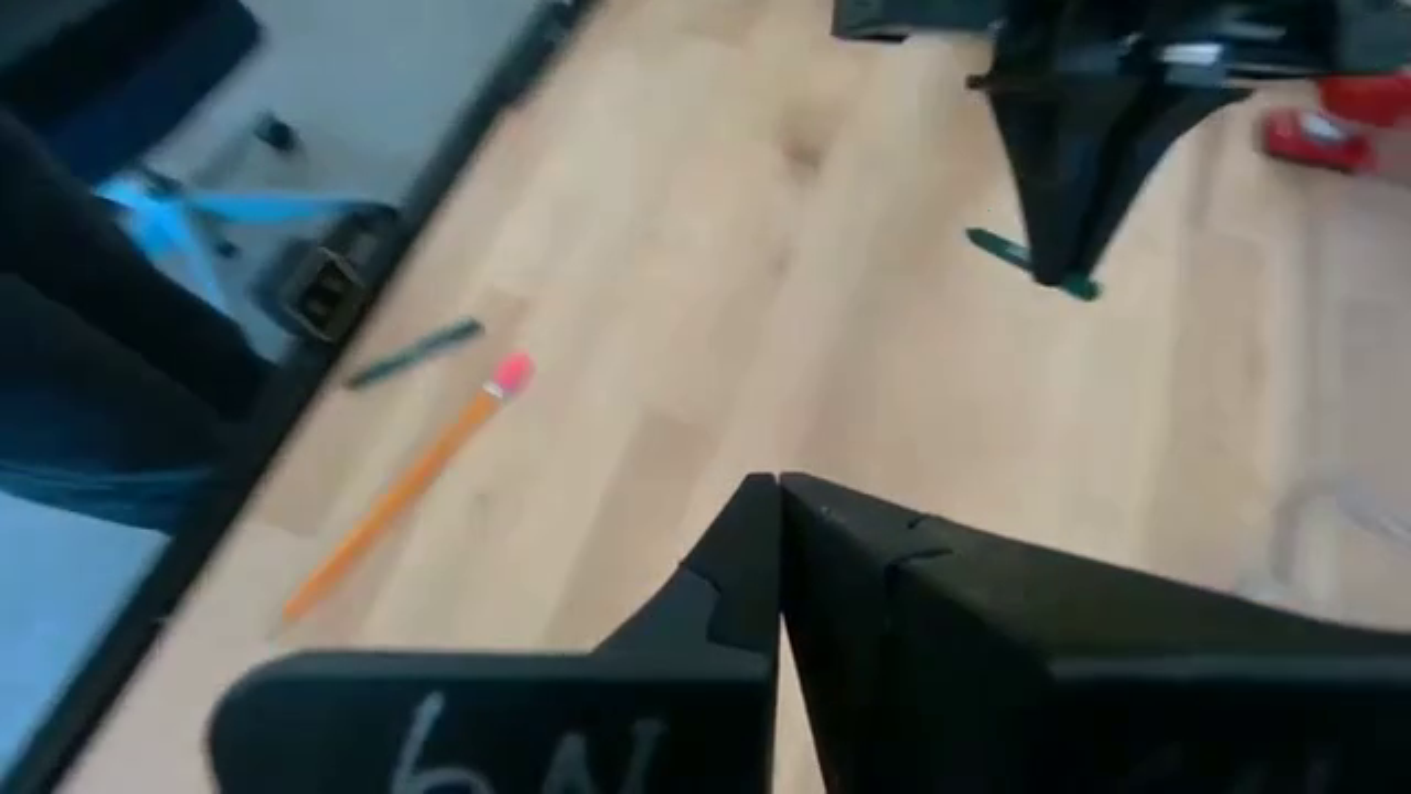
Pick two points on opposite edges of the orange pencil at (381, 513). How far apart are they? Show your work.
Real size ~ 19.1 cm
Endpoints: (285, 617), (527, 358)
Size in the image = sqrt((527 - 285)**2 + (617 - 358)**2) = 354 px
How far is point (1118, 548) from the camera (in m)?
0.380
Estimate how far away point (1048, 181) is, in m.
0.254
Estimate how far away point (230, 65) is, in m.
1.091
